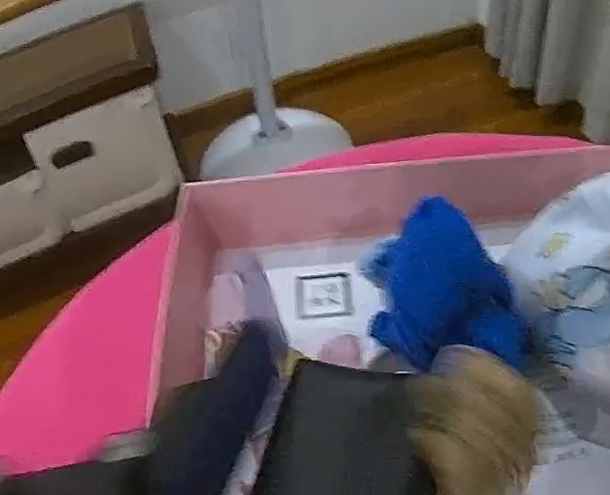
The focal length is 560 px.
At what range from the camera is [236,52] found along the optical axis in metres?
1.49

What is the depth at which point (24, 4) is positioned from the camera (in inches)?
34.52

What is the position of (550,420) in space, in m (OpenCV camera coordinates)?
(0.109, 0.083, 0.240)

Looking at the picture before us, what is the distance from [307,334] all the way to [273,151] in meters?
1.14

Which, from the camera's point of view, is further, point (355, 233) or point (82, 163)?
point (82, 163)

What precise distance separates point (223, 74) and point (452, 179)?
1337 mm

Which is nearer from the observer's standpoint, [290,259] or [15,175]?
[290,259]

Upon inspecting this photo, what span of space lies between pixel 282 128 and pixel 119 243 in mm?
498

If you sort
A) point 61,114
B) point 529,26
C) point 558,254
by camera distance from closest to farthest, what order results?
1. point 558,254
2. point 61,114
3. point 529,26

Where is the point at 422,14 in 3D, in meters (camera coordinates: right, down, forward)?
(0.343, -0.721, 1.644)

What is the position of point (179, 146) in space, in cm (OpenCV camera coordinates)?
(-33.9, -25.6, 147.6)

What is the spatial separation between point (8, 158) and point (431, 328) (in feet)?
3.76

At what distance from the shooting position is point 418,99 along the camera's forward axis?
1589mm

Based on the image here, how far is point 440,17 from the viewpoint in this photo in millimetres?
1677

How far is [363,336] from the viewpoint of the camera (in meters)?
0.29

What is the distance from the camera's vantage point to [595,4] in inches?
45.65

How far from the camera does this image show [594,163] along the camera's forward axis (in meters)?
0.29

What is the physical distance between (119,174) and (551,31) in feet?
3.62

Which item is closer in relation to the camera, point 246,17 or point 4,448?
point 4,448

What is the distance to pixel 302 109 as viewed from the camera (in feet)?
4.89

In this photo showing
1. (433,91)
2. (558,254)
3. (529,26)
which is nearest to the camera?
(558,254)

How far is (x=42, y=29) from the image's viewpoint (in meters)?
1.23

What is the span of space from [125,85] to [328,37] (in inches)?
29.25
